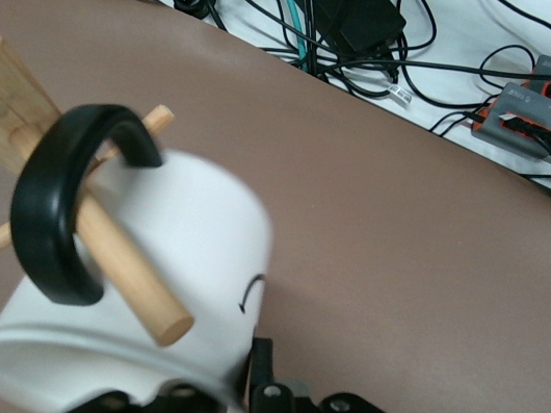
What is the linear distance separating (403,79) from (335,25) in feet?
0.362

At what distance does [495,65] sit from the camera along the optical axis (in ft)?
1.766

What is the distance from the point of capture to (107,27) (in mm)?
462

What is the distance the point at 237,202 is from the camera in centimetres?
16.3

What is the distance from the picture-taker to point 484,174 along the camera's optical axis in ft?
1.617

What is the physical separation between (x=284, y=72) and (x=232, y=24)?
0.292 feet

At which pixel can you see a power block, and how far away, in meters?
[366, 17], 0.493 meters

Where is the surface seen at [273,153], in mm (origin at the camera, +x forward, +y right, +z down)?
(459, -2, -60)

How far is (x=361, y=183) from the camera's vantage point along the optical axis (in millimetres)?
467

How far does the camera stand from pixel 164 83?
458 millimetres

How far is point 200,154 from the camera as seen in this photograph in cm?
44.5

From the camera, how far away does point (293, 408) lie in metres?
0.109

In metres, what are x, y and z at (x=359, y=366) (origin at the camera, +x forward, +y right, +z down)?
(0.419, 0.088, 0.169)

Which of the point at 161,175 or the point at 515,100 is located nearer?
the point at 161,175

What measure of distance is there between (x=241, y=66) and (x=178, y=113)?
0.310 ft

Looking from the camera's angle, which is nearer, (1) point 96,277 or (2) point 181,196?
(1) point 96,277

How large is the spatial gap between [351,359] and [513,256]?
230 mm

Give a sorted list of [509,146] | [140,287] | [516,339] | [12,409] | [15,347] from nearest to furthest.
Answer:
[140,287]
[15,347]
[12,409]
[516,339]
[509,146]
